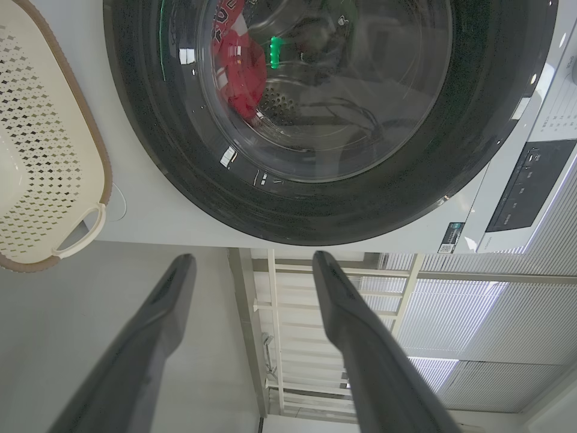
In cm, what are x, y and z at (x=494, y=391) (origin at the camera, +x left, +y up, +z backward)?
(-186.8, -158.6, -266.5)

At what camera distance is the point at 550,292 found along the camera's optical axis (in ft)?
6.34

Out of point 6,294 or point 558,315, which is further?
point 558,315

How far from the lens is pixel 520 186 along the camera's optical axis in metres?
0.45

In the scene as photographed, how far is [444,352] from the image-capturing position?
2.38m

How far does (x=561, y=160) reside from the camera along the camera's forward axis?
1.410ft

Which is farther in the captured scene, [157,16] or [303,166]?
[303,166]

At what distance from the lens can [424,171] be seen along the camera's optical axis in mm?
399

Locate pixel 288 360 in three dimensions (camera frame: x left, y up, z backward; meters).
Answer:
(-0.003, -1.297, -2.577)

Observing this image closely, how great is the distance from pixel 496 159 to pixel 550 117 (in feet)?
0.24

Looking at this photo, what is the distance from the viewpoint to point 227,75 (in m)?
0.43

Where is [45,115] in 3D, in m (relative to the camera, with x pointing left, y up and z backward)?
(0.356, 0.151, -0.402)

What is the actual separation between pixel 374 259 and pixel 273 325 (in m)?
0.93

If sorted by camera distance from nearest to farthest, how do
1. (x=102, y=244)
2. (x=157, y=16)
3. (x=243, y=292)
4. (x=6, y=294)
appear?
(x=157, y=16) → (x=6, y=294) → (x=102, y=244) → (x=243, y=292)

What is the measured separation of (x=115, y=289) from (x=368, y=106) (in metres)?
0.68

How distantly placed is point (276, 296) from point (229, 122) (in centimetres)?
172.5

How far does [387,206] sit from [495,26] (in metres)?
0.23

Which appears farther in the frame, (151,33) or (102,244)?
(102,244)

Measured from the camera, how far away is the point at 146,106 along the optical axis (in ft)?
1.23

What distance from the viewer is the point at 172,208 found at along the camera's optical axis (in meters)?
0.51

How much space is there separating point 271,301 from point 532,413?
9.240 ft

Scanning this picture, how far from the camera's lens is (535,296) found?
196.1 cm

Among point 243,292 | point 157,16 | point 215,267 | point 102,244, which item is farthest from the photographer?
point 243,292
